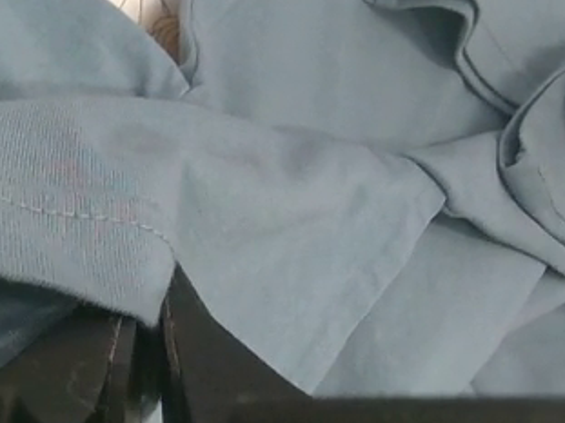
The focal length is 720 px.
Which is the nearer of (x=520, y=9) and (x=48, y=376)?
(x=48, y=376)

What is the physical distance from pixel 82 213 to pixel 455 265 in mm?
164

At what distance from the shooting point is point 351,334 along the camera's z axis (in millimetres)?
215

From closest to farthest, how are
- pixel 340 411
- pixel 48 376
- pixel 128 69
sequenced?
pixel 340 411, pixel 48 376, pixel 128 69

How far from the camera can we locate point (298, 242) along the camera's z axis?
0.193 metres

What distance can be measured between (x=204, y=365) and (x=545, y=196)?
23.5cm

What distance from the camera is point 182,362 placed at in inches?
3.45

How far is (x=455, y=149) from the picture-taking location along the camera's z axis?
0.263 metres

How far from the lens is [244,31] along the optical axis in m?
0.213

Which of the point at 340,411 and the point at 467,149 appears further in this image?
the point at 467,149

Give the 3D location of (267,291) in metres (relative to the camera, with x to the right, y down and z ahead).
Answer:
(-0.004, 0.020, 0.186)

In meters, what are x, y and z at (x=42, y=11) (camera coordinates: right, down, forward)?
(-0.055, -0.046, 0.155)

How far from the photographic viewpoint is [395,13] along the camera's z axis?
0.864 ft

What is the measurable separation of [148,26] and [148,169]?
74 millimetres

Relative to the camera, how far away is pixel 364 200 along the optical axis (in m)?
0.214

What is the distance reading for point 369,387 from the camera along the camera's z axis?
8.40 inches

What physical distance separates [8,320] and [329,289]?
10.8 centimetres

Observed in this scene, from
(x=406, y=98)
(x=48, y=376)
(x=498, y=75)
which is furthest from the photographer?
(x=498, y=75)

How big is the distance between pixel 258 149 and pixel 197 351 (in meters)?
0.105

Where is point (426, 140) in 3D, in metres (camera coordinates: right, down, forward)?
(0.051, -0.026, 0.272)

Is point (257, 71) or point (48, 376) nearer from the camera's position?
point (48, 376)

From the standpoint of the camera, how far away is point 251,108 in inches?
8.26

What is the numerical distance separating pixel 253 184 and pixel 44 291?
7.5 centimetres
